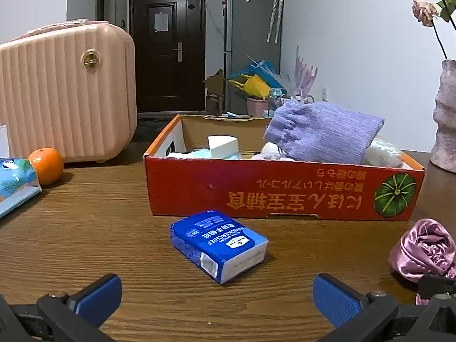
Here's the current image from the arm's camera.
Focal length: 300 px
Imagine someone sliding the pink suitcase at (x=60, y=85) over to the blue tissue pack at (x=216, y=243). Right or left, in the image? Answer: right
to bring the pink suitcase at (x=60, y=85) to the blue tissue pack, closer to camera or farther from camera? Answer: closer
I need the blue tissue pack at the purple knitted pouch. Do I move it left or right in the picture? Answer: right
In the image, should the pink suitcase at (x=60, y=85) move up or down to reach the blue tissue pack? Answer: down
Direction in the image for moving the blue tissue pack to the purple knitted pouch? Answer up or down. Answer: up
